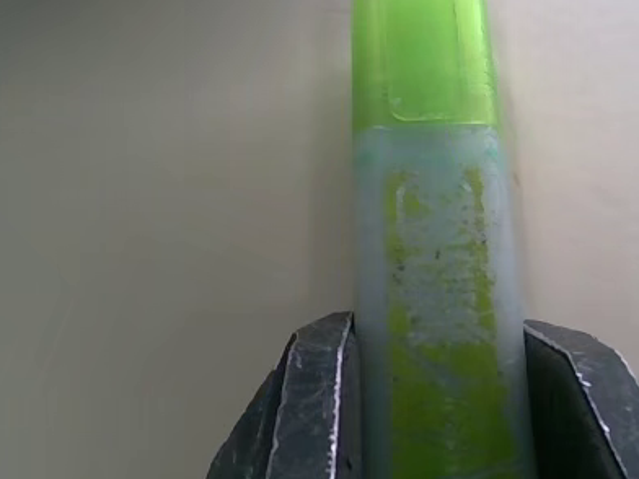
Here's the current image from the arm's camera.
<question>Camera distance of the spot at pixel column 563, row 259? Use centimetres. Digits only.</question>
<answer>10.6</answer>
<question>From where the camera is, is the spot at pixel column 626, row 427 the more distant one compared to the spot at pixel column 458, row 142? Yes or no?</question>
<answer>No.</answer>
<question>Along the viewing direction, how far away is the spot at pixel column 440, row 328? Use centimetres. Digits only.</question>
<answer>8.6</answer>
